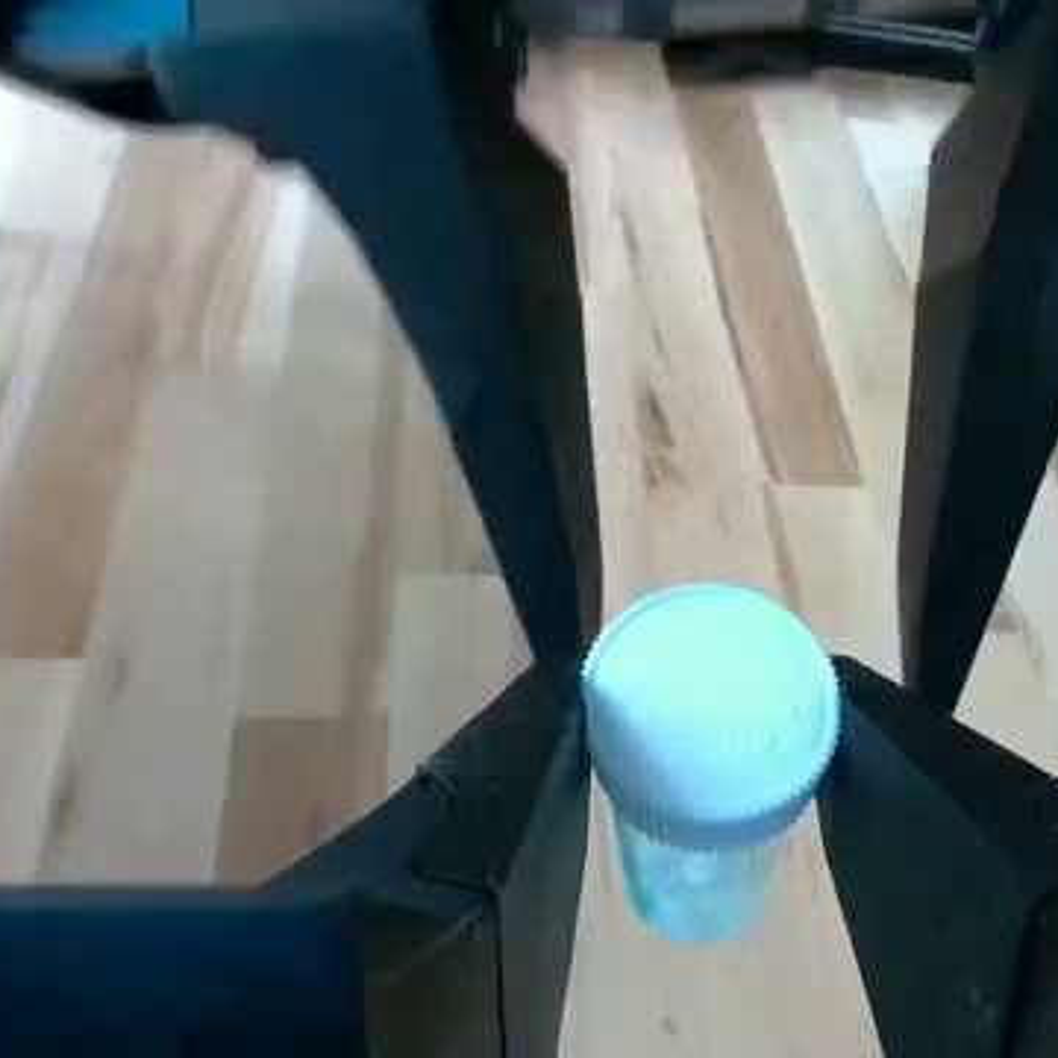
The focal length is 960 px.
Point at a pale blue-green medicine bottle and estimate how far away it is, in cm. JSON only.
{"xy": [706, 771], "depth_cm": 9.1}
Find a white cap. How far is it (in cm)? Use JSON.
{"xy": [624, 733], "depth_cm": 9.3}
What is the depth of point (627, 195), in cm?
44.3
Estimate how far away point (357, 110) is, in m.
0.086
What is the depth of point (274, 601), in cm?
29.5
